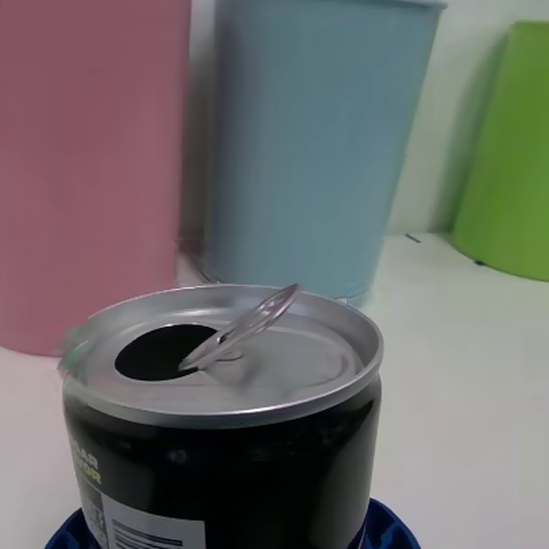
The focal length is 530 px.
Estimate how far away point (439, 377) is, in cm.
36.1
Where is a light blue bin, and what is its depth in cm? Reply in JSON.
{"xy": [313, 118], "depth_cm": 34.2}
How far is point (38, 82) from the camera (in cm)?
26.3
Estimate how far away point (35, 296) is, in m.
0.33
